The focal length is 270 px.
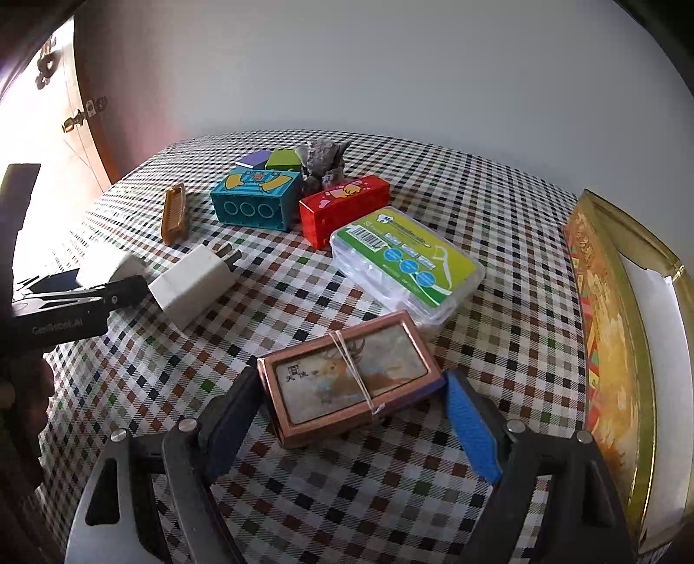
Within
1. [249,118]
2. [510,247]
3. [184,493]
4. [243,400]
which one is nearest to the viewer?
[184,493]

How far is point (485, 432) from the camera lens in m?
0.07

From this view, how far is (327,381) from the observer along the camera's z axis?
0.10 metres

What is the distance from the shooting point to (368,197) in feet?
0.56

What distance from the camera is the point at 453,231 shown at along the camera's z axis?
198mm

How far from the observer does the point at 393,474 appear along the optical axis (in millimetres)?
96

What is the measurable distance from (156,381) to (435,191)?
0.27m

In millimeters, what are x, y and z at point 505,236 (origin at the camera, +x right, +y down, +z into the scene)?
(132, -53, 197)

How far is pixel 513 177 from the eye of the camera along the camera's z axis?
27.6 centimetres

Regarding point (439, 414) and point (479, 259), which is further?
point (479, 259)

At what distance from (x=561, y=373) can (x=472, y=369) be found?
0.215 feet

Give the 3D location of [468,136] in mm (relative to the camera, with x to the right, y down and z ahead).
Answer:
(165, -227, 298)

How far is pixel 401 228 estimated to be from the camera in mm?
152

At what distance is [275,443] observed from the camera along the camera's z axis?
4.14 inches

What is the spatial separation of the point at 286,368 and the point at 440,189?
223 mm

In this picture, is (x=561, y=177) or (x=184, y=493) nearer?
(x=184, y=493)

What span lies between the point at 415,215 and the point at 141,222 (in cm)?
29.0
